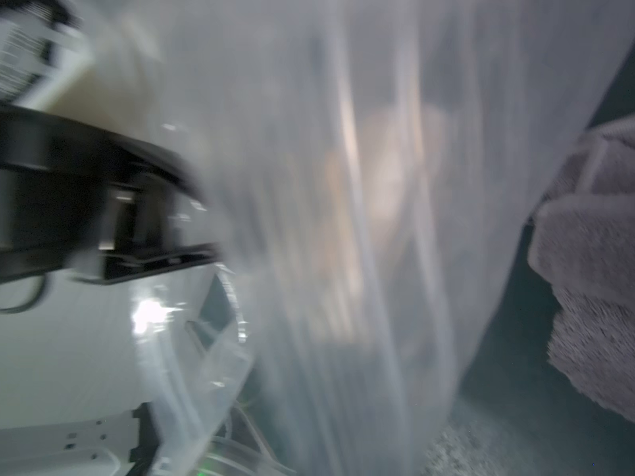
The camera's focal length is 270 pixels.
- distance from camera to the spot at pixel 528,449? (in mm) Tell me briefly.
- The spot at pixel 528,449 sits 194 mm from the camera.
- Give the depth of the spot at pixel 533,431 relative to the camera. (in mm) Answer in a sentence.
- The z-distance from the camera to the spot at pixel 533,431 is 194 mm.
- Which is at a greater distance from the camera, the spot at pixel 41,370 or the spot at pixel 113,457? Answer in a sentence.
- Seen from the camera, of the spot at pixel 41,370 and the spot at pixel 113,457 the further one is the spot at pixel 41,370.
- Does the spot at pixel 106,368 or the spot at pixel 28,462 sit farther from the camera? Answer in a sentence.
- From the camera's viewpoint, the farther of the spot at pixel 106,368 and the spot at pixel 28,462 is the spot at pixel 106,368.
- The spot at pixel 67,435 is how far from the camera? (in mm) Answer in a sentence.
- The spot at pixel 67,435 lies at roughly 315 mm from the camera.
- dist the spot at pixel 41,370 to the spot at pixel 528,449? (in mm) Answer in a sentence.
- Taking depth into account, the spot at pixel 41,370 and the spot at pixel 528,449 are 812 mm apart.
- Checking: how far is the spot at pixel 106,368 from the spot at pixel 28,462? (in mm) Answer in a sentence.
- Measured point to point, the spot at pixel 106,368 and the spot at pixel 28,462 are 407 mm apart.
